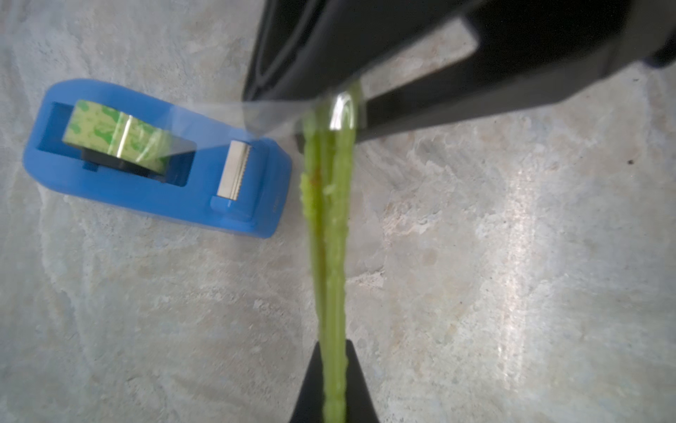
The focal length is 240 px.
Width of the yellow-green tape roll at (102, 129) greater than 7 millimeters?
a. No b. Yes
b
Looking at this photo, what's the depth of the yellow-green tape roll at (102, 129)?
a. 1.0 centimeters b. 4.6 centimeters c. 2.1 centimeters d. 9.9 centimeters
d
